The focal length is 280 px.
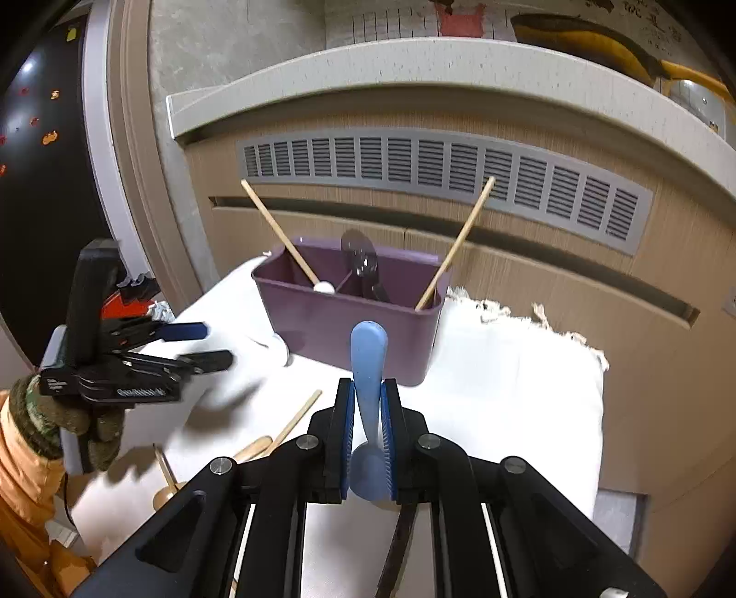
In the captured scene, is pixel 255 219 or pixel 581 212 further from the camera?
pixel 255 219

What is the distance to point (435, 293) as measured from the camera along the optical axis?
0.775 ft

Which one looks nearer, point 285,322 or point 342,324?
point 342,324

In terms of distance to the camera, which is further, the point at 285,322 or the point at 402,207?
the point at 402,207

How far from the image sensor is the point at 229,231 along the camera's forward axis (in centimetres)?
53.7

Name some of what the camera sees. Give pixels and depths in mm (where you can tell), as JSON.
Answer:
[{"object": "blue plastic spoon", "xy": [368, 364], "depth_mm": 118}, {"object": "purple caddy", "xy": [350, 322]}]

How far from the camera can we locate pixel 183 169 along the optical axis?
47.1 centimetres

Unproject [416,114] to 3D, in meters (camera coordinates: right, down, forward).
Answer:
(0.054, -0.214, 0.250)

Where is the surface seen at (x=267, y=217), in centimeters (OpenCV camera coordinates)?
(-11.6, -11.0, 30.2)

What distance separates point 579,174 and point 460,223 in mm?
157

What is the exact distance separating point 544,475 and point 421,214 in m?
0.320

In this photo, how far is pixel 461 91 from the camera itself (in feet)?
0.690

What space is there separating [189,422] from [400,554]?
24.4 centimetres

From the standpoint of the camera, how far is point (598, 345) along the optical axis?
28.6 cm

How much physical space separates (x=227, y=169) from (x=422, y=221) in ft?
1.216

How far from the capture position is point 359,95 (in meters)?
0.260

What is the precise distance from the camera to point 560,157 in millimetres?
201

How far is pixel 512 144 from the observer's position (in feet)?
0.728
